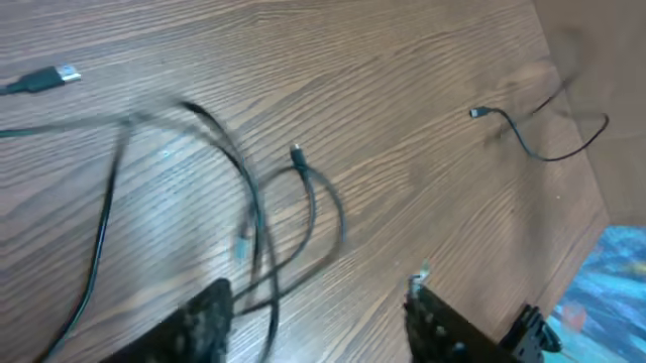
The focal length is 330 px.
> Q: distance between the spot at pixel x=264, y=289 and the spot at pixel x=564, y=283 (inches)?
24.5
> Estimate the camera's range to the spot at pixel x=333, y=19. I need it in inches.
16.8
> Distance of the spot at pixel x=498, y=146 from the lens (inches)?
22.8
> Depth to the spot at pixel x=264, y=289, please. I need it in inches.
13.4
